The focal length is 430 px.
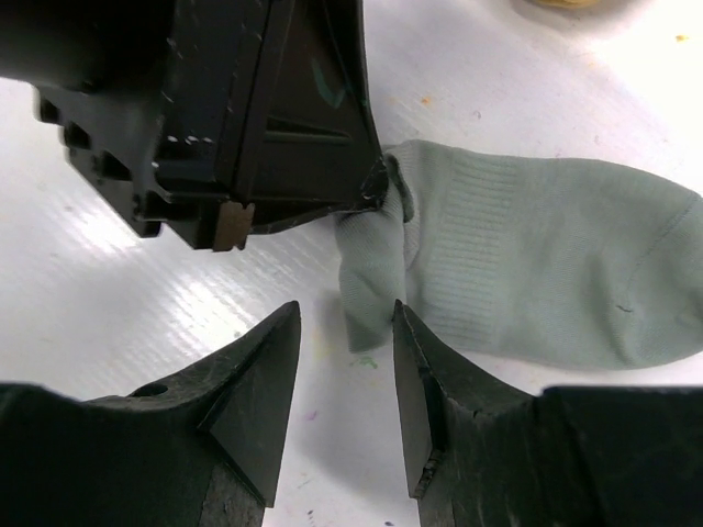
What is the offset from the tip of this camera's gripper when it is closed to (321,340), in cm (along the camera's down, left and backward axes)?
(1.3, 1.0, -2.3)

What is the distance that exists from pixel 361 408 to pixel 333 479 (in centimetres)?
3.0

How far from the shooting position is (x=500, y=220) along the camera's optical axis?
17.0 cm

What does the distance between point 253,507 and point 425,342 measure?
0.173 feet

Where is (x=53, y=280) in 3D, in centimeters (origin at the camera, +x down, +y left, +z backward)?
(0.8, 12.6, -17.5)

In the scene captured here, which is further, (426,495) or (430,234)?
(430,234)

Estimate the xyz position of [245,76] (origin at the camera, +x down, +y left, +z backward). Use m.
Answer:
(-0.031, 0.019, -0.072)

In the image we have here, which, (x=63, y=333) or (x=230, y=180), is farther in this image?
(x=63, y=333)

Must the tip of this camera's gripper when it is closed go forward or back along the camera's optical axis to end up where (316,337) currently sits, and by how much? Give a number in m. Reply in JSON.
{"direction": "forward", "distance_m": 0.023}

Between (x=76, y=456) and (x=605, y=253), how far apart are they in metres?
0.176

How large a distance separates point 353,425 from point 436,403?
0.108m

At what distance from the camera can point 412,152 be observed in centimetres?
16.8

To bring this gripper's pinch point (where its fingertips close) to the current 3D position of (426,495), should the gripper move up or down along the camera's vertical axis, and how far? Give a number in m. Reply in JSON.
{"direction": "down", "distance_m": 0.022}

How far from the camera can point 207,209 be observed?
0.239 feet

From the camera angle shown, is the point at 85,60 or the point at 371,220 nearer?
the point at 85,60

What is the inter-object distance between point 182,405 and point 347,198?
0.091 meters

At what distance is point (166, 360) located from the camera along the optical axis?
0.566ft

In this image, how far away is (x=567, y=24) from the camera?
178mm

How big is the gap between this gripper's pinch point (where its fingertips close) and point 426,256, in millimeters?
42

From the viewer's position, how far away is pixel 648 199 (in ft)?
0.528

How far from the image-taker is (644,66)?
177 millimetres

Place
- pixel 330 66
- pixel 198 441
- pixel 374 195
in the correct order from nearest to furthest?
1. pixel 198 441
2. pixel 330 66
3. pixel 374 195

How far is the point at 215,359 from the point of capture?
95 mm

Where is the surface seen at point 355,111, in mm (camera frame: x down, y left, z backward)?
(-45, 2, -129)

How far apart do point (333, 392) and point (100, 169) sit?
0.118 meters

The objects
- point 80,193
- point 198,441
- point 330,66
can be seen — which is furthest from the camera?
point 80,193

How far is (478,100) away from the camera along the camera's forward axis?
177mm
